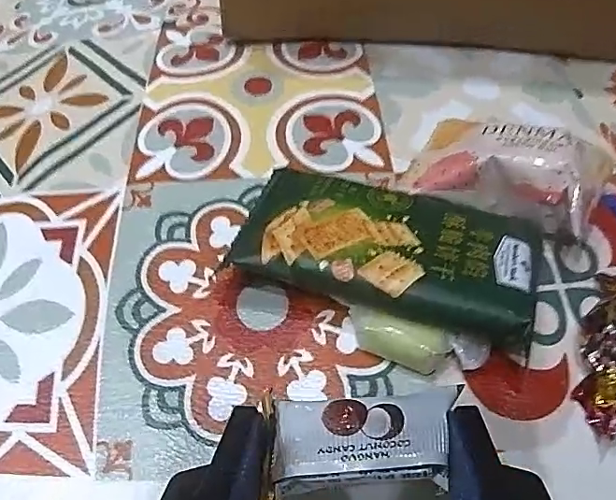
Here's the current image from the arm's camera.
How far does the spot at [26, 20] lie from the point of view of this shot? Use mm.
roughly 261 mm

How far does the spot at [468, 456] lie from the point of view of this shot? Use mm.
roughly 96 mm

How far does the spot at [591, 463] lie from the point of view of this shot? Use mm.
roughly 133 mm

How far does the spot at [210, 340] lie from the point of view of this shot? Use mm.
roughly 155 mm

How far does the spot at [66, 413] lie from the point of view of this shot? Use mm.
roughly 141 mm

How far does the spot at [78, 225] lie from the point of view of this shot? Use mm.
roughly 179 mm

